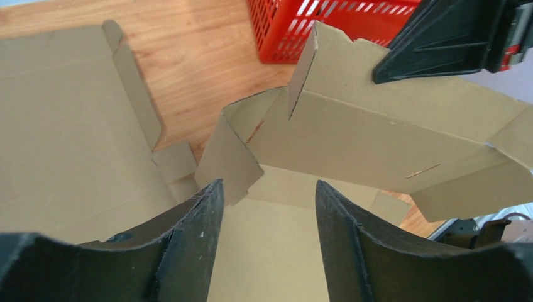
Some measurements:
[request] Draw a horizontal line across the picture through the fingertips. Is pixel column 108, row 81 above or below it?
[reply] Above.
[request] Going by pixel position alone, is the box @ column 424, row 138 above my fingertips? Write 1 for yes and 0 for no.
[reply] 1.
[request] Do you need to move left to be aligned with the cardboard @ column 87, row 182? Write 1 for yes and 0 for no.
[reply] 1
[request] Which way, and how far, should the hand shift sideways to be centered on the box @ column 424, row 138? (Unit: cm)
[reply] Right 17.4 centimetres.
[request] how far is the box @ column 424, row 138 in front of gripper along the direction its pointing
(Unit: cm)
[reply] 12.5 centimetres.
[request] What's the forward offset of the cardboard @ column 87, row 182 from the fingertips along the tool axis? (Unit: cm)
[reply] 13.9 centimetres.
